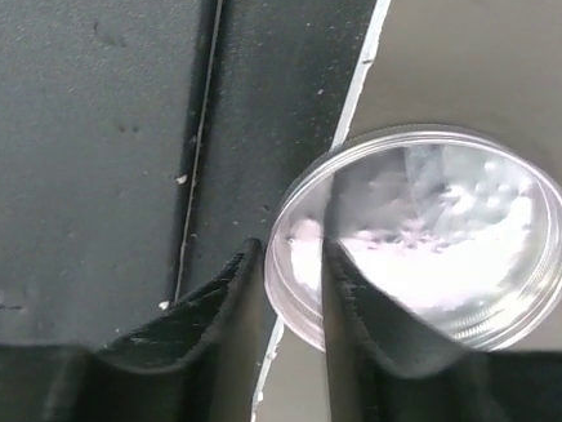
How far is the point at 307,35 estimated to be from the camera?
12.1 cm

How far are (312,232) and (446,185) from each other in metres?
0.041

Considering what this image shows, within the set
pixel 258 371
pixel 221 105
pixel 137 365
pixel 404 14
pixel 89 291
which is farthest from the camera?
pixel 258 371

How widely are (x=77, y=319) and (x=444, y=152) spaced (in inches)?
5.25

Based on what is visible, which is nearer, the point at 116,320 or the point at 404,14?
the point at 404,14

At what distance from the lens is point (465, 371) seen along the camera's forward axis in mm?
38

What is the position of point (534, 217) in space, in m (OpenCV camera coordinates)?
(0.073, 0.002, 0.142)

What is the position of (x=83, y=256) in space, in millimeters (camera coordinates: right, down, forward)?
(-62, 14, 161)

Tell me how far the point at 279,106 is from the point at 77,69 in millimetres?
51

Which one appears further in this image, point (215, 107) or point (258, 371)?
point (258, 371)

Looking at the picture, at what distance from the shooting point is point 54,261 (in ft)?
0.535

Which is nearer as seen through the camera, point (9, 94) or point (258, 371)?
point (9, 94)

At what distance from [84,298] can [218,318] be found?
10.0cm

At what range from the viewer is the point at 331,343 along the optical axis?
0.377 ft

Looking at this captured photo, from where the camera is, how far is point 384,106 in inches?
5.03

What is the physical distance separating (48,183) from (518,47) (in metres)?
0.130

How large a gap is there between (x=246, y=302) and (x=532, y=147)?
0.086 meters

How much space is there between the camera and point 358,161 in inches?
5.27

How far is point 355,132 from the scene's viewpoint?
133mm

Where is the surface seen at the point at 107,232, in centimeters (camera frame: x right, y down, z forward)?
(-5.2, 0.6, 15.5)

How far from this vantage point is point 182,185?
0.475 ft

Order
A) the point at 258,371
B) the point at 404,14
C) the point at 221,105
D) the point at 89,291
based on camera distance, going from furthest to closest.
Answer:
1. the point at 258,371
2. the point at 89,291
3. the point at 221,105
4. the point at 404,14

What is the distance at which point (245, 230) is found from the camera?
160 millimetres
